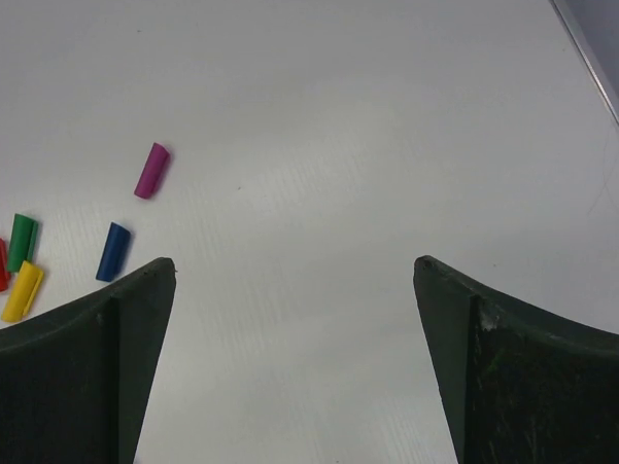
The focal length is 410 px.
Input: With a forward move of 80 mm, do the fingertips end up short of where they'd be level with the purple cap at [160, 155]?
Output: yes
Input: Which object is closer to the gripper's fingertips in 3D space, the blue cap at [118, 238] or the yellow cap at [29, 278]?
Output: blue cap
Input: Does the purple cap at [160, 155] need to move down or up in the image so that it reaches the blue cap at [118, 238]?
Output: down
